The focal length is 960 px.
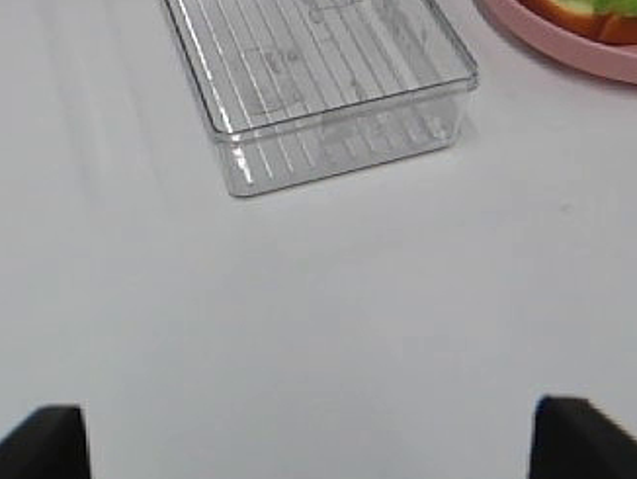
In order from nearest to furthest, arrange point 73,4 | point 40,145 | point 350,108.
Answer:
point 350,108, point 40,145, point 73,4

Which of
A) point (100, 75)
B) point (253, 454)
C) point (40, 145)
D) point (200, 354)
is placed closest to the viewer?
point (253, 454)

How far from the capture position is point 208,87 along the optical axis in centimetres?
52.6

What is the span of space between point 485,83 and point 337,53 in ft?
0.277

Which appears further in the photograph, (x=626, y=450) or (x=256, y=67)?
(x=256, y=67)

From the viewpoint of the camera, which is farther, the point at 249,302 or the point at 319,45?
the point at 319,45

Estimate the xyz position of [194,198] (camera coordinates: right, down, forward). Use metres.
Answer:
(-0.061, -0.020, 0.475)

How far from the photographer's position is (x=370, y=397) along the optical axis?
40.5 centimetres

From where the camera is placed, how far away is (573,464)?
0.340 feet

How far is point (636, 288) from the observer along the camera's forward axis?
441 mm

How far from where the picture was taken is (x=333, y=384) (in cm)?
40.9

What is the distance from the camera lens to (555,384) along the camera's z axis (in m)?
0.409

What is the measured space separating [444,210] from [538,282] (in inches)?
2.31

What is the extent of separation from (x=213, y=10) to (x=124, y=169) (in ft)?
0.439

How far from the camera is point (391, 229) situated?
0.462 meters

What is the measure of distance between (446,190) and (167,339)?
157 mm

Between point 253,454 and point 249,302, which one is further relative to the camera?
point 249,302

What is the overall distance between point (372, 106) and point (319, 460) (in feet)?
0.542

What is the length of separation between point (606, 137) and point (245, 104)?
190 millimetres

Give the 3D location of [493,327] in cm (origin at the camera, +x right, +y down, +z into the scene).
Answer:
(7.7, 3.9, 42.7)

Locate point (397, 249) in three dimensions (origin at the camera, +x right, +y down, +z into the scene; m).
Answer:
(0.037, 0.005, 0.455)

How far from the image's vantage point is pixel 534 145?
0.498 m

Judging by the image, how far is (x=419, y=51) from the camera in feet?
1.713
